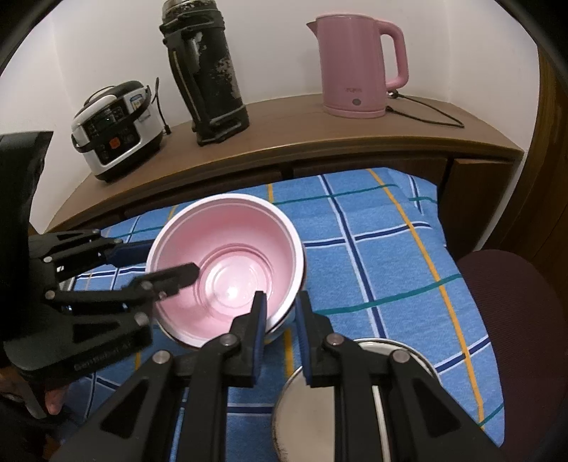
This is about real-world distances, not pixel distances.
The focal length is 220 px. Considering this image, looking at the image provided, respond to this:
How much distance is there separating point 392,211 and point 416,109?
41.2cm

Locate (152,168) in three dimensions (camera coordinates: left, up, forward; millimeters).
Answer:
(249, 149, 367)

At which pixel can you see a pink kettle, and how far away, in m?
(359,67), 0.289 m

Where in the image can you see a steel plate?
(307,417)

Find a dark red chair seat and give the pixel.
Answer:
(511, 320)

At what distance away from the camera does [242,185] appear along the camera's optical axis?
1.148ft

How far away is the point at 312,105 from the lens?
18.00 inches

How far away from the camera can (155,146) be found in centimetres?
42.1

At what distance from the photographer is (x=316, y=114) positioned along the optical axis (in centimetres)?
40.0

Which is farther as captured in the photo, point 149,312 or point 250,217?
point 250,217

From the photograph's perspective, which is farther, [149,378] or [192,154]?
[192,154]

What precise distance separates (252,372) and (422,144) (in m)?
0.421

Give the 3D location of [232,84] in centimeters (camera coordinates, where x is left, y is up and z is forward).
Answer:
(8.4, 29.8, 32.4)

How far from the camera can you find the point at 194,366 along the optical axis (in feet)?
0.208

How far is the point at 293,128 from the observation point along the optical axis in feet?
1.170

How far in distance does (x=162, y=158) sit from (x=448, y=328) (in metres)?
0.539

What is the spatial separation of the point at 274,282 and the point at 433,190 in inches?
11.94

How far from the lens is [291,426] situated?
0.309 feet

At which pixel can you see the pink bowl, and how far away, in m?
[227, 263], 0.193 m

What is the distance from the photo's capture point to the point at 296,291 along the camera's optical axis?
0.122m

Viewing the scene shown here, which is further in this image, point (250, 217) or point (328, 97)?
point (328, 97)
